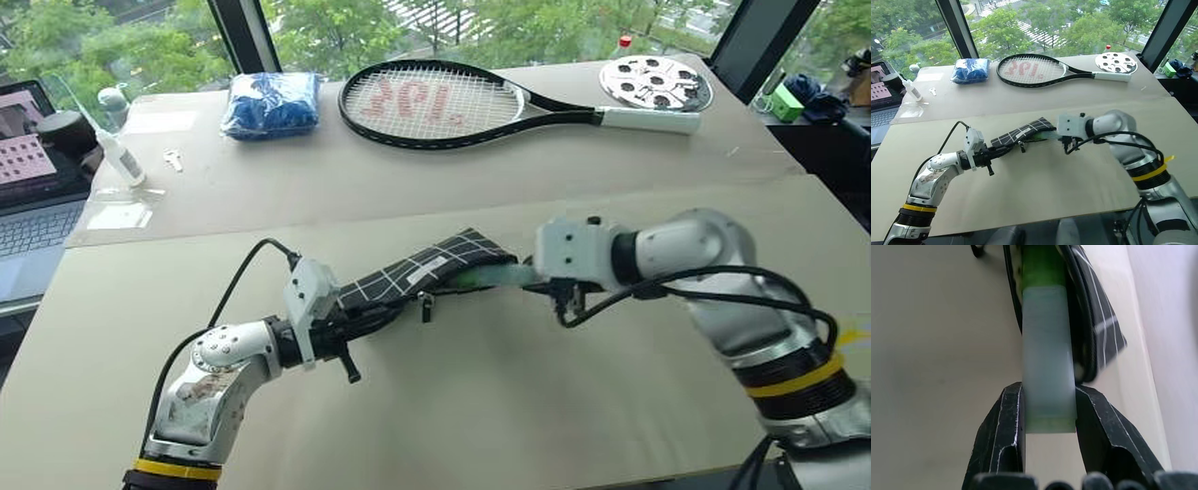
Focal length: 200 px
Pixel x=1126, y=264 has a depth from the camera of 24 centimeters.
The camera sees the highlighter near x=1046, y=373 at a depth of 9 centimeters.
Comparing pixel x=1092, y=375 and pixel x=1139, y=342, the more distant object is pixel x=1139, y=342.
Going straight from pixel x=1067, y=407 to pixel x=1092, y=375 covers 2 centimeters.
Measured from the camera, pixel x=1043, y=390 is 9 centimeters away.
